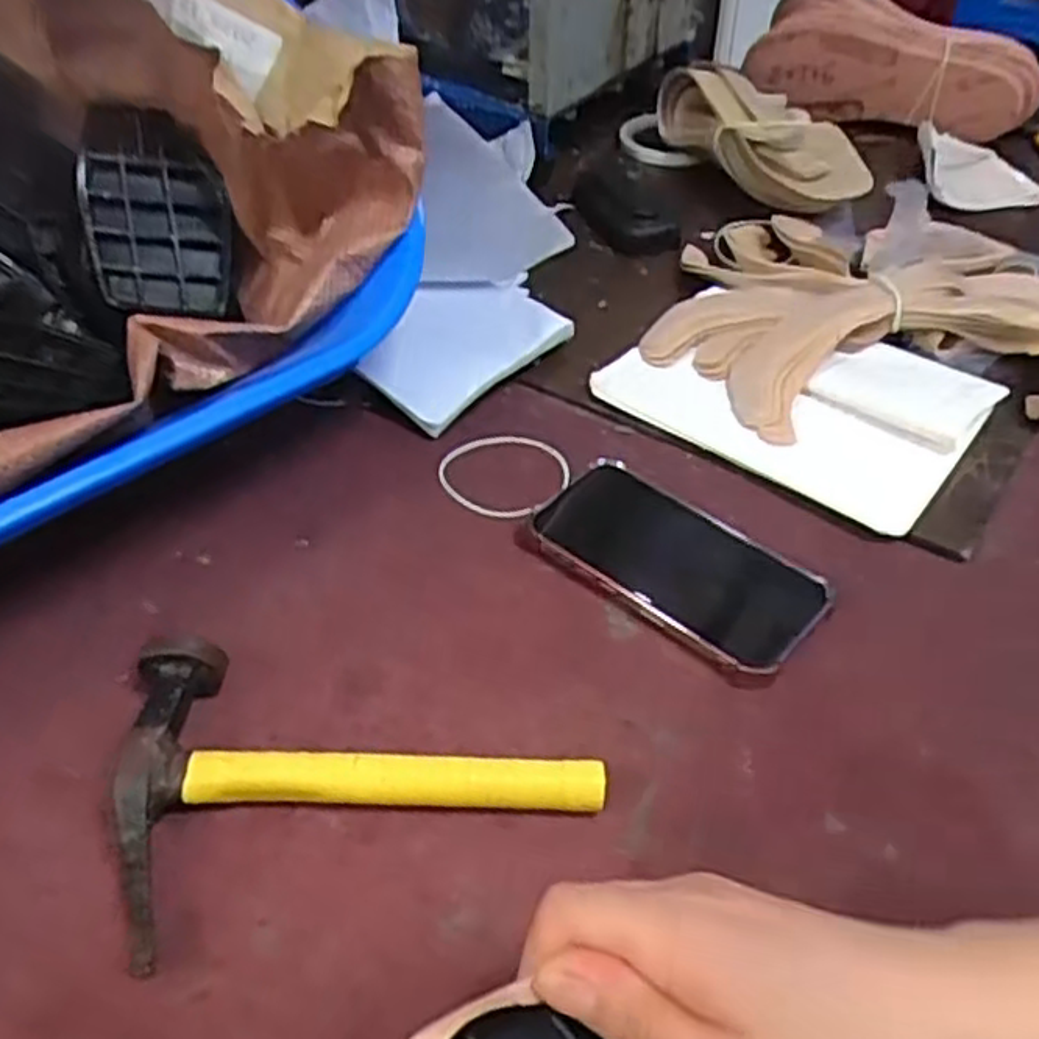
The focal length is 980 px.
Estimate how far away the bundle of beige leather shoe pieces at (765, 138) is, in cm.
78.7
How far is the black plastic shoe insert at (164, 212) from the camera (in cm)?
58.1
